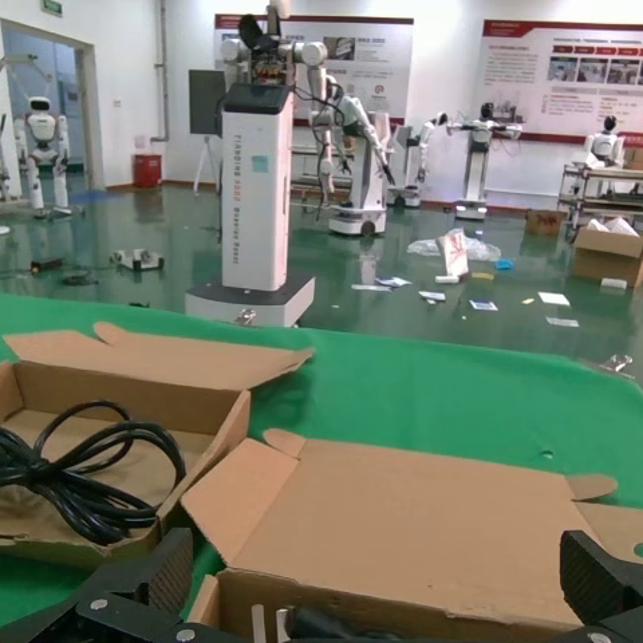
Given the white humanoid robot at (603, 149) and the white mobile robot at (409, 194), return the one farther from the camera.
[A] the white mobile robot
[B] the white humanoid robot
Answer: A
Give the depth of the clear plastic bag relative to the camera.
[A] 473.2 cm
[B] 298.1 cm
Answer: A
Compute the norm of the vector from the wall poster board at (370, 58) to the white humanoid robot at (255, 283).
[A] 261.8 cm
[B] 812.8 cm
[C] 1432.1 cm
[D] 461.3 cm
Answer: D
